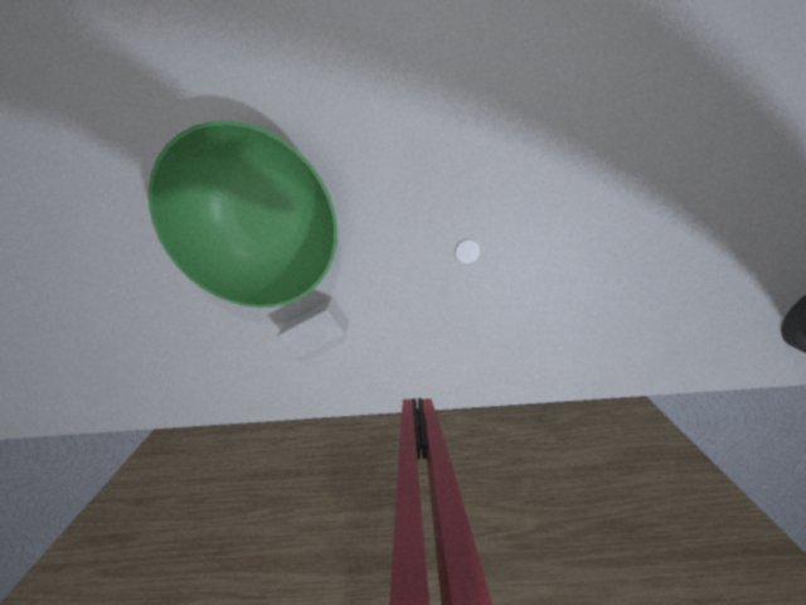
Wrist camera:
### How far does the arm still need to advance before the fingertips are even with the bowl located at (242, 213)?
0.190 m.

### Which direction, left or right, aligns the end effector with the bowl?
Left.

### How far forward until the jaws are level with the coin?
0.189 m.

